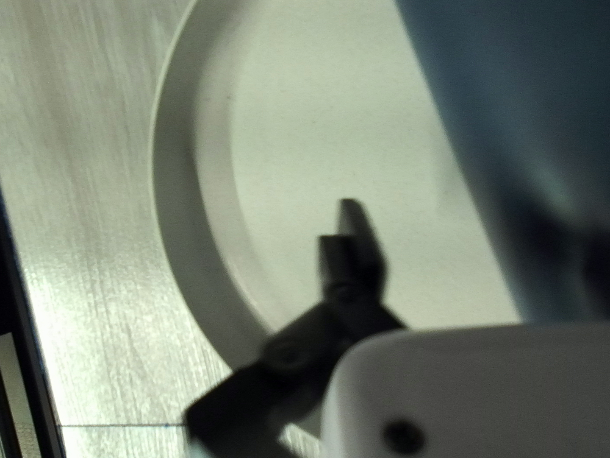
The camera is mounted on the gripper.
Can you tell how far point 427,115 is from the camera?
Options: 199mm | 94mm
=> 199mm
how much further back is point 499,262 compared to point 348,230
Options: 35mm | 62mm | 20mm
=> 62mm
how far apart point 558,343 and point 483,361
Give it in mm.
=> 15mm
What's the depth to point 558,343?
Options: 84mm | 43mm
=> 84mm
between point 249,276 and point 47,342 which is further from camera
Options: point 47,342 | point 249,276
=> point 47,342
